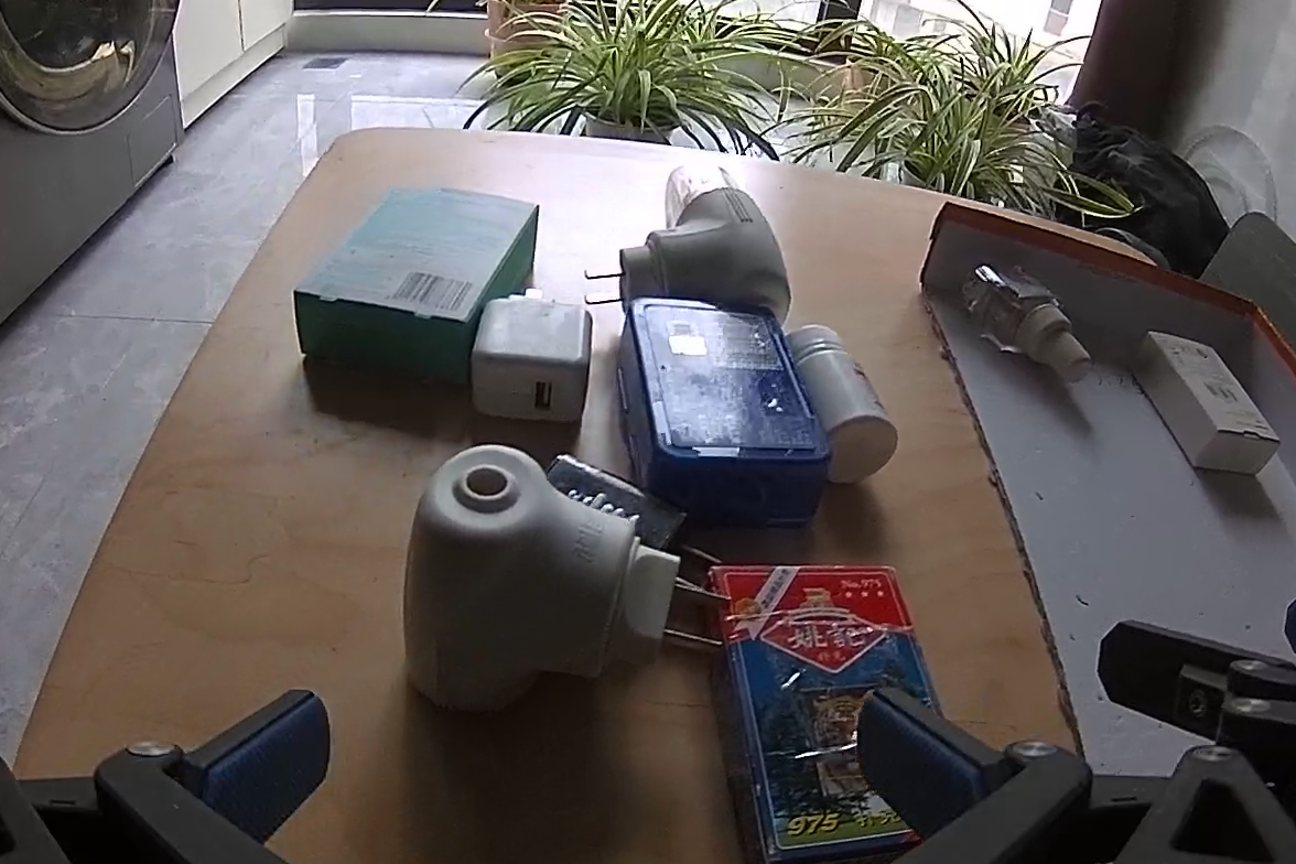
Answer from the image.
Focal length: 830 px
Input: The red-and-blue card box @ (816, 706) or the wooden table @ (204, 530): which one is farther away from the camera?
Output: The wooden table
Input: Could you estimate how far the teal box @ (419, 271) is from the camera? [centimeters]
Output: 28.9cm
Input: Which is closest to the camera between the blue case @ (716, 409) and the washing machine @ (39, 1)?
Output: The blue case
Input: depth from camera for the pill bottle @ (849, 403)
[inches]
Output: 10.3in
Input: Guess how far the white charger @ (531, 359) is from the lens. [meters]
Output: 0.266m
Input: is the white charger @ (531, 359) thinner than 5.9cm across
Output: Yes
